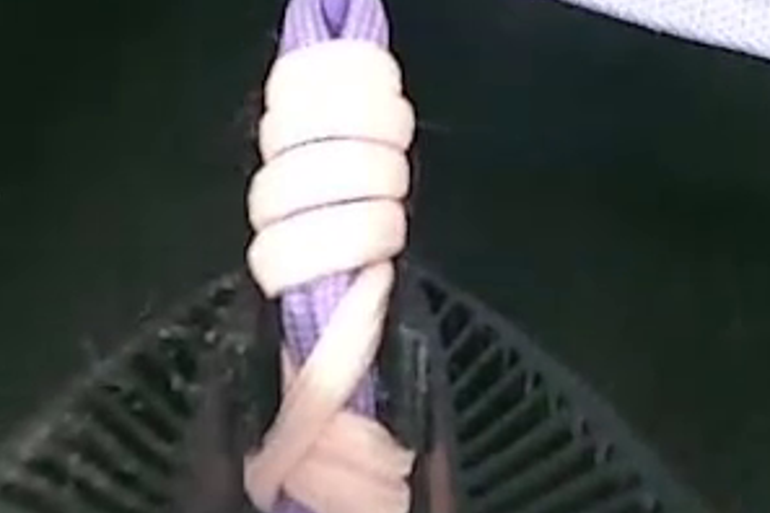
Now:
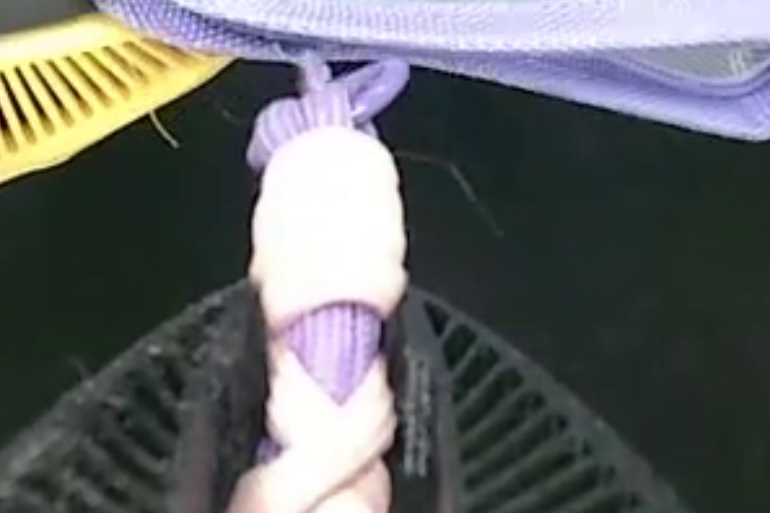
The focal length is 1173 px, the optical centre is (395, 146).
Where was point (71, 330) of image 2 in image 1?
[216, 179]
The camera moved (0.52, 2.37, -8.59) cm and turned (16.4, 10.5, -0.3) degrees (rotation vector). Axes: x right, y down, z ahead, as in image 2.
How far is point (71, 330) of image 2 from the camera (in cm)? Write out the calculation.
Match in image 1: (216, 179)
Lens distortion: small
Without the rotation = (216, 179) rotated by (-16.4, -10.5, 0.3) degrees = (-31, 537)
Shift in y = 537 − 330 = 207 px
Pixels from centre = 537 − 146 = 391 px
Depth = (focal length × move down − pixels from centre × move ahead) / shift = (1173 × 2.37 − 391 × (-8.59)) / 207 = (2780.01 − (-3358.69)) / 207 = 6138.7 / 207 = 29.7 cm
